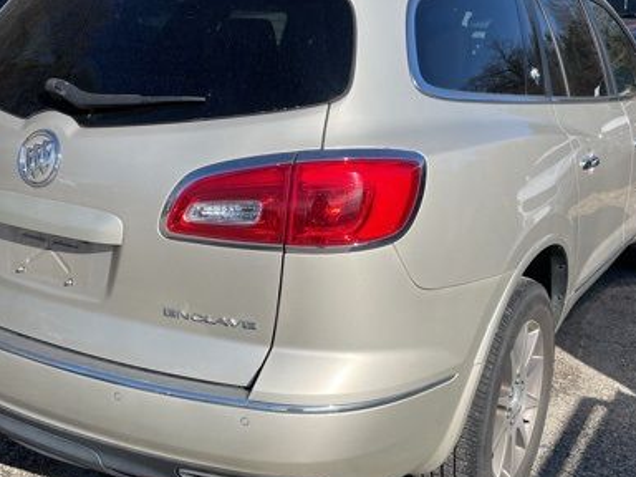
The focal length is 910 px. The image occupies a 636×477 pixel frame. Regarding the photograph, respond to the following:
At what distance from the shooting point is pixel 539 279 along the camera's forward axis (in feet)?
10.4

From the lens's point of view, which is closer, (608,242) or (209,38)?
(209,38)

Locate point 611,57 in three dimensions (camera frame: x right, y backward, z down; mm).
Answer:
(1338, -4109, -826)

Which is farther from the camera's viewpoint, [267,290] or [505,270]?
[505,270]

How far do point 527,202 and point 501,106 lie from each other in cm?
30

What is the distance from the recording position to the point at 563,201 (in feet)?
10.1

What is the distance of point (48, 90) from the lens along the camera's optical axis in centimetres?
247

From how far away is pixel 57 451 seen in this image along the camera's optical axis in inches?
98.2

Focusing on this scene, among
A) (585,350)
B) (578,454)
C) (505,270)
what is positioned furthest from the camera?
(585,350)

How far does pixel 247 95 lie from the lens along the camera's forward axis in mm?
2260

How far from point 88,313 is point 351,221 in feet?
2.52

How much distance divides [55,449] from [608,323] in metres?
3.19

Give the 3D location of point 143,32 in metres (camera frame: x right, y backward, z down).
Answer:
(-0.48, -2.49, -0.57)

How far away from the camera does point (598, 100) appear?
367 cm

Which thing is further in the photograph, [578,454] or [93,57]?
[578,454]

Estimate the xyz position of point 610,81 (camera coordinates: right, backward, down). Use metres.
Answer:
(1.28, -3.95, -0.68)

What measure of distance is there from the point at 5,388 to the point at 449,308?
1.23 meters

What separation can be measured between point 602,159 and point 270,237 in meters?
1.89

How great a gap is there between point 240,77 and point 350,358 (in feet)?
2.48

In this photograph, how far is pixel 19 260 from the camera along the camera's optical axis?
2530mm

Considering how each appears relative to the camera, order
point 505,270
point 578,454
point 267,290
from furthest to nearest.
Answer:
point 578,454
point 505,270
point 267,290

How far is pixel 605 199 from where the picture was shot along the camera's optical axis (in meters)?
3.69

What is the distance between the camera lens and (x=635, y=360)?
4.33 metres
